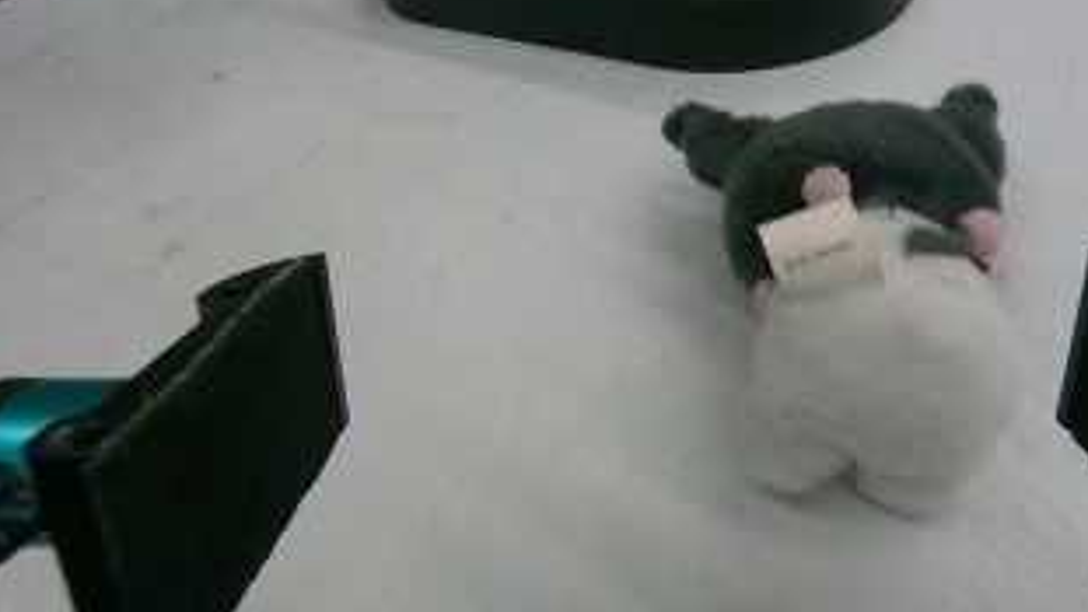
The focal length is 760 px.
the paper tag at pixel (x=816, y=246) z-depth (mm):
136
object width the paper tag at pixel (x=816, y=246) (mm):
16
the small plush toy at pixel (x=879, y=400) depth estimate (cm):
13
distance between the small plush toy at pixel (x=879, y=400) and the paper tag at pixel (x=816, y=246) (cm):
3
